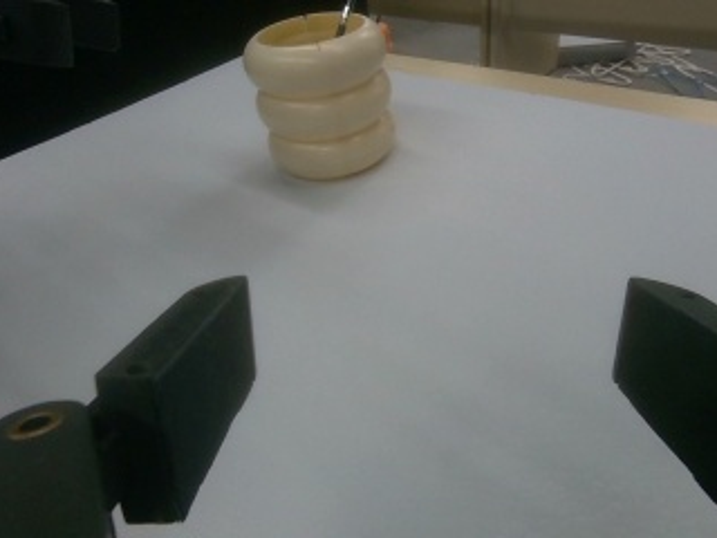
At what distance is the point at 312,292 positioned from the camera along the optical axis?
287 millimetres

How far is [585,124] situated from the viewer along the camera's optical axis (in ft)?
1.29

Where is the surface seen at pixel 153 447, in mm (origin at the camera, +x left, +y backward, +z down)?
(28, -68, 24)

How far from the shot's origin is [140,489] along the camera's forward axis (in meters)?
0.07

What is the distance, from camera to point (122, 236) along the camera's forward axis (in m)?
0.36

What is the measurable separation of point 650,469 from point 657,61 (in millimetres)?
2407

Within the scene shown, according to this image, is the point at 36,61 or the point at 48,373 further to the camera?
the point at 48,373

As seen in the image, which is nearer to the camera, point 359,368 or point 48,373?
point 359,368

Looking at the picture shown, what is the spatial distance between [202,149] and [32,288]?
0.19 m

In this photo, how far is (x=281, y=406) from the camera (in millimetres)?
231

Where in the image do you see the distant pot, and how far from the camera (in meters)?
[323,95], 0.335 meters

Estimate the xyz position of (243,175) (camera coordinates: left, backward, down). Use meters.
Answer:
(0.094, -0.405, -0.076)

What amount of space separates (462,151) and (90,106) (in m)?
0.44

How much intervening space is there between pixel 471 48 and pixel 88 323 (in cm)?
234.7

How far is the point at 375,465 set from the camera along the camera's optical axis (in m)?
0.20

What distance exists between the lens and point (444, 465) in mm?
198

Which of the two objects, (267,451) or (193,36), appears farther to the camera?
(193,36)

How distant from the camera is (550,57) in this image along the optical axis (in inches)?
79.84
